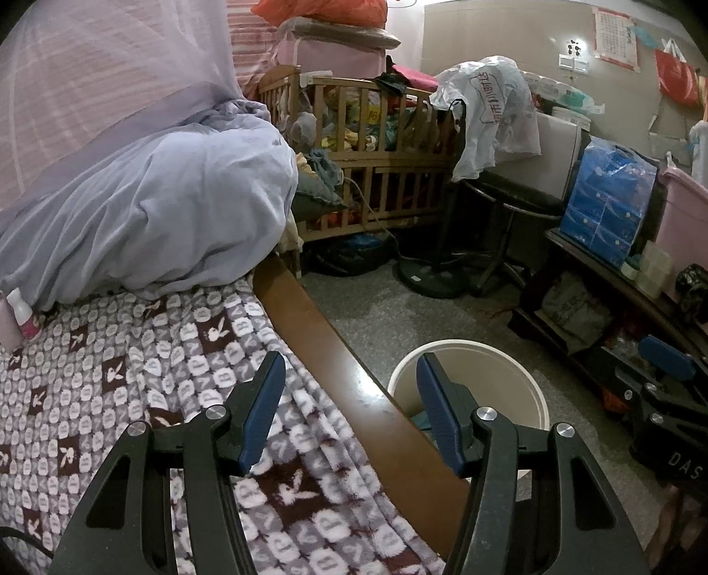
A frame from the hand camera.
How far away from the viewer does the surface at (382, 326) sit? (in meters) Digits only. 1.024
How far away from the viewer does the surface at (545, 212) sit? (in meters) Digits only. 0.848
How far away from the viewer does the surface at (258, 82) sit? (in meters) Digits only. 1.108
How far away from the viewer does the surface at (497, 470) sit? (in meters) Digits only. 0.053
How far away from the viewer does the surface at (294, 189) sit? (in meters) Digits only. 0.429
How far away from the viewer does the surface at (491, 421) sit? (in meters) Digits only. 0.071
